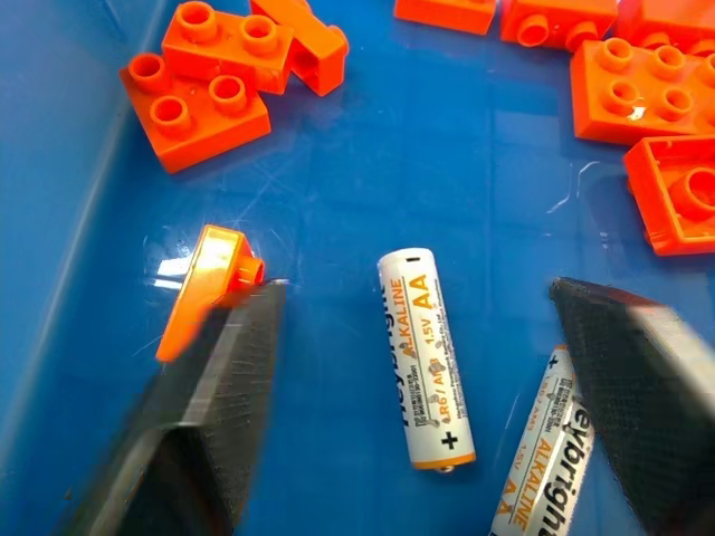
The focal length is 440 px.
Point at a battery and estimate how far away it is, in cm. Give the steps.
Position in the image: (425, 355)
Endpoints: (394, 366), (453, 355)
Size in the image = √((453 - 394)² + (366 - 355)²) = 60 px
Actual size ≈ 1.4 cm
Distance = focal length · actual size / size in the image = 440 · 1.4 / 60 = 10.3 cm
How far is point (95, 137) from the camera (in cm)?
11.9
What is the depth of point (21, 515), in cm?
9.2
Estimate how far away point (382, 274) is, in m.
0.110
